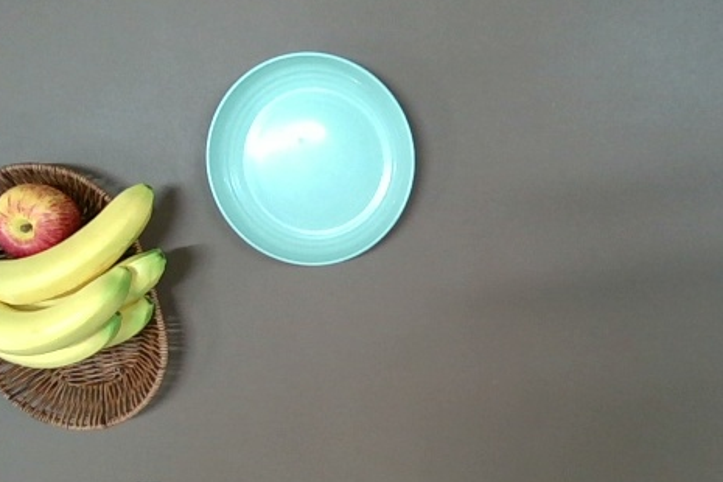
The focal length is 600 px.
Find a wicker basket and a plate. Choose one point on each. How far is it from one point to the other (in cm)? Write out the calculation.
Wicker basket: at (89, 395), depth: about 64.7 cm
Plate: at (310, 156), depth: about 58.8 cm
Difference across the image: about 34.6 cm
Depth difference = 64.7 - 58.8 = 5.9 cm
Distance = sqrt(difference across the image^2 + depth difference^2) = sqrt(34.6^2 + 5.9^2) = 35.1 cm
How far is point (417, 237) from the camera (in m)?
0.609
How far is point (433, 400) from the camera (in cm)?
65.0
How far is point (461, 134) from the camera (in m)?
0.584
